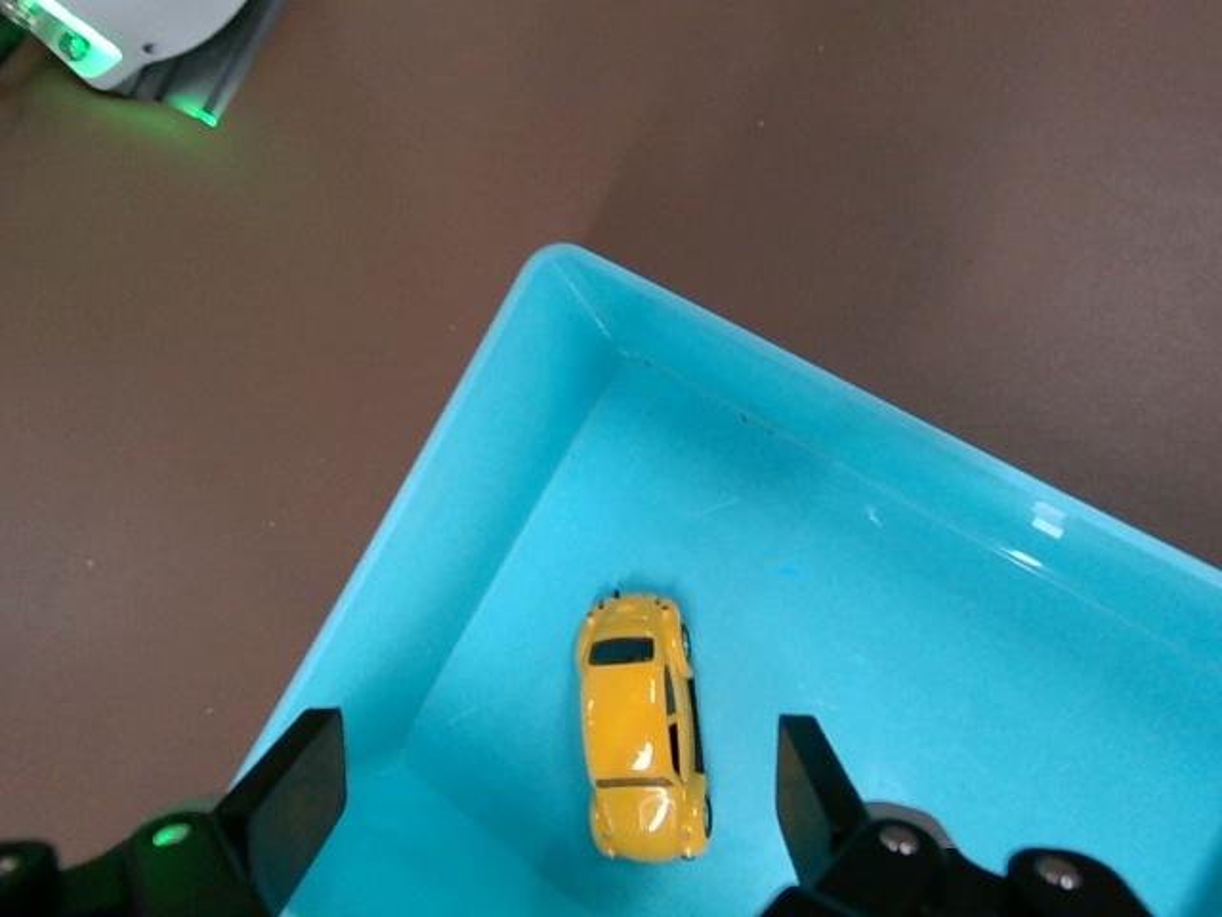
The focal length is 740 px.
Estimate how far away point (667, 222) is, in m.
0.336
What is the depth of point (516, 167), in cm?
35.9
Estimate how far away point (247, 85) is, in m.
0.407
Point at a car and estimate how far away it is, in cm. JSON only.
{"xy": [652, 812], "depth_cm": 28.3}
